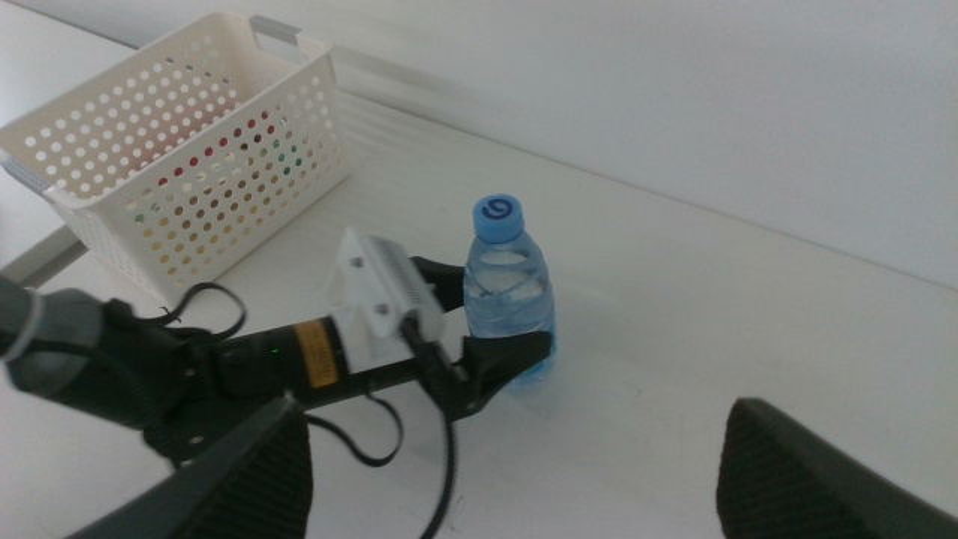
Q: Is the bottle beyond where the jaws end up after a 0.75 m advance along their pointing direction? Answer in JSON.
A: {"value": false}
Q: aligned with the blue cap within 0.032 m? Answer in JSON.
A: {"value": false}
Q: What is the depth gap between the gripper fingertips and the blue cap, along the approach direction only? [meters] Answer in JSON.
A: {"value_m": 0.288}
